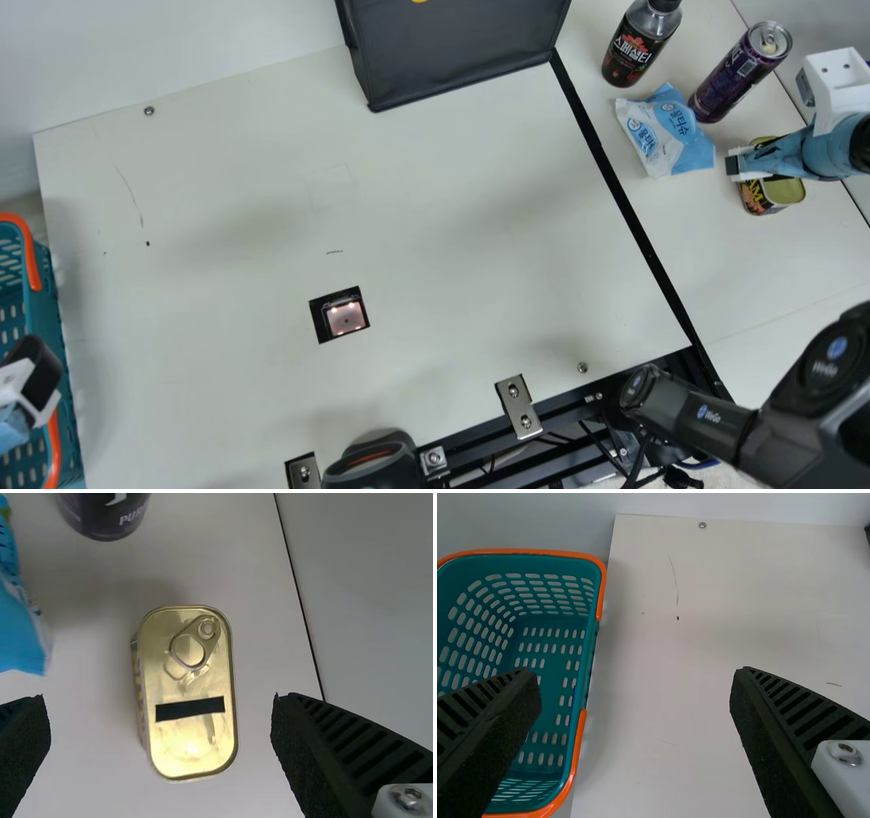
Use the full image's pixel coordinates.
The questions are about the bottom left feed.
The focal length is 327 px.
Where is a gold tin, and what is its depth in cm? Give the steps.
Location: (190, 740)
Endpoints: (178, 606), (190, 779)
Size in the image = sqrt((190 - 178)**2 + (779 - 606)**2) = 173 px
Real size ~ 8.7 cm
Distance = focal length * real size / size in the image = 327 * 8.7 / 173 = 16.4 cm
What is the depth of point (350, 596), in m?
0.22
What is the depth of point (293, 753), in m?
0.10
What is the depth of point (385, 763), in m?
0.07
